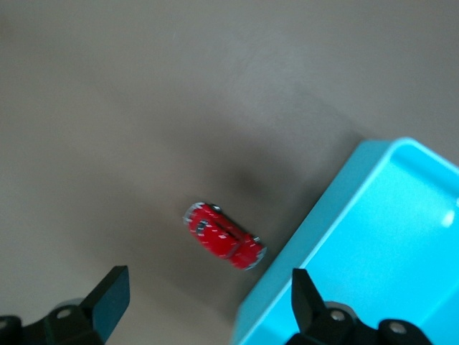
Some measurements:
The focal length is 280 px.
Is the fingertip distance to the red beetle toy shorter than 100 mm?
no
